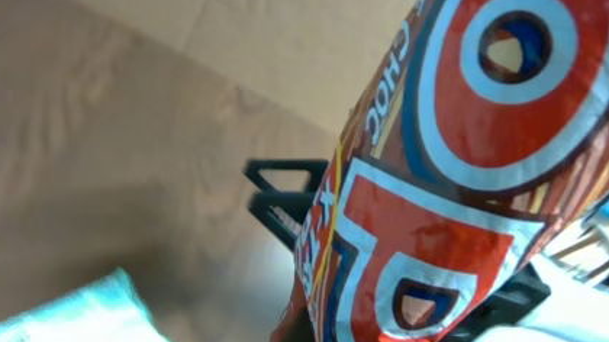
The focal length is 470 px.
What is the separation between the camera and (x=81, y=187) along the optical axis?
521mm

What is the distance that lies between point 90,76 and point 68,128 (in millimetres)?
134

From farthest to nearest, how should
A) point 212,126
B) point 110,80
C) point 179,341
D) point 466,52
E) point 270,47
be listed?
point 270,47 > point 212,126 > point 110,80 > point 179,341 > point 466,52

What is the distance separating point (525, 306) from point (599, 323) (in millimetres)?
116

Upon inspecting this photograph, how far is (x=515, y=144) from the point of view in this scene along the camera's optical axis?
2.17 inches

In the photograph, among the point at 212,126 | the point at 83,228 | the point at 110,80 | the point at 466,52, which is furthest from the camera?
the point at 212,126

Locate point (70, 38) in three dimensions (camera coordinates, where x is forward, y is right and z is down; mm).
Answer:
(728, -351, -200)

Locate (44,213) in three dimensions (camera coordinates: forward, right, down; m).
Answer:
(0.473, -0.252, 0.041)

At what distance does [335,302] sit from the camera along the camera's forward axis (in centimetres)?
6.9

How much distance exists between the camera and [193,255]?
53.5 centimetres

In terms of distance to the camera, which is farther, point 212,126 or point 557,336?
point 212,126

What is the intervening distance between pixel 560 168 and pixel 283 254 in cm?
57.8

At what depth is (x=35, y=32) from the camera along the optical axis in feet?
2.27

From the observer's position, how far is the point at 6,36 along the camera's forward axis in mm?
648

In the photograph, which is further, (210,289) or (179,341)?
(210,289)

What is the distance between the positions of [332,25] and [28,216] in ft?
1.95

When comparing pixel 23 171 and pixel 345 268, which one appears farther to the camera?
pixel 23 171

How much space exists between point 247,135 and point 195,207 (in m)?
0.23

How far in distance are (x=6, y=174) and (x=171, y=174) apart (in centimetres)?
18.4

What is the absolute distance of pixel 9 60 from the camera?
61.5 centimetres

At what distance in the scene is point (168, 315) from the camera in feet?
1.51

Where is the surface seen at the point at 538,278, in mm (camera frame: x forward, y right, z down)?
(436, 224, 103)

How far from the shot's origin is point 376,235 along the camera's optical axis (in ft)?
0.21
